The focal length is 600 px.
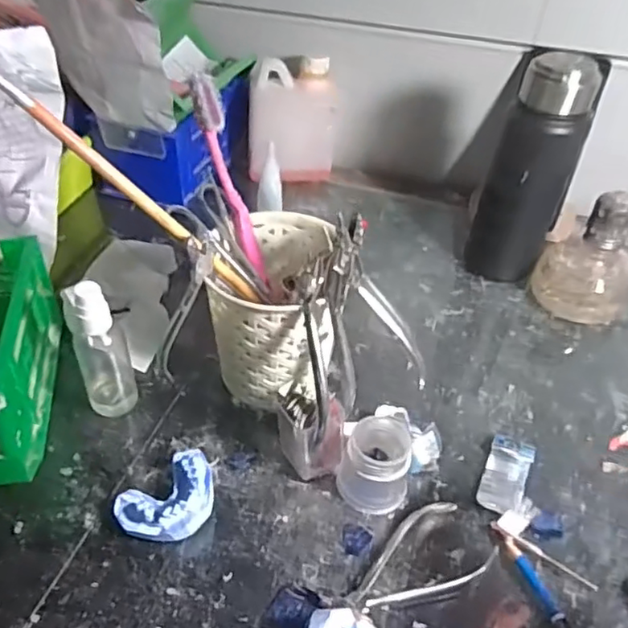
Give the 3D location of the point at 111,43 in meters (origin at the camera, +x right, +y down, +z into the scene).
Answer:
(-0.173, -0.229, 0.505)

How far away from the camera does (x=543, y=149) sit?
0.486 meters

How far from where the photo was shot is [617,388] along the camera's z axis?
18.75 inches

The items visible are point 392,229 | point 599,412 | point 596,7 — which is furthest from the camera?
point 596,7

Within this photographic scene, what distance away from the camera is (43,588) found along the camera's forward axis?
0.329m

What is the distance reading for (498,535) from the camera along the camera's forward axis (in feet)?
1.224

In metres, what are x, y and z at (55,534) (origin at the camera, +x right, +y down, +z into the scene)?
(-0.161, 0.136, 0.352)

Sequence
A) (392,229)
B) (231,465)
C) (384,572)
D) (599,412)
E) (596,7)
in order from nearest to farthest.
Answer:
(384,572)
(231,465)
(599,412)
(392,229)
(596,7)

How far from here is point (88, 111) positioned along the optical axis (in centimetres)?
57.3

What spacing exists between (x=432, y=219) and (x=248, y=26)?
28.7 centimetres

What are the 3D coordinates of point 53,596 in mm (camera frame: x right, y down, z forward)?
(-151, 163, 326)

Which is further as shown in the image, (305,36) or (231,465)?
(305,36)

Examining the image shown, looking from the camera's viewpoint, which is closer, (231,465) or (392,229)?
(231,465)

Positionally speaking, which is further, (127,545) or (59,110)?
(59,110)

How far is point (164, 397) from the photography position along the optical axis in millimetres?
439

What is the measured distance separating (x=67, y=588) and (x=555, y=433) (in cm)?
33.9

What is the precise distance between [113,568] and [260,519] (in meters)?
0.093

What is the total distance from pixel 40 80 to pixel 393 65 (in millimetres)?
363

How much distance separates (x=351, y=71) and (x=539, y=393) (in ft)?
1.251

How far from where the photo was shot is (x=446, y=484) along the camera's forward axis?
1.314 feet

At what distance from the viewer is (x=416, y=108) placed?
2.129 ft

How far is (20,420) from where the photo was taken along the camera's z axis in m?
0.368

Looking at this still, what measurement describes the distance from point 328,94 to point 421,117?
0.103 m
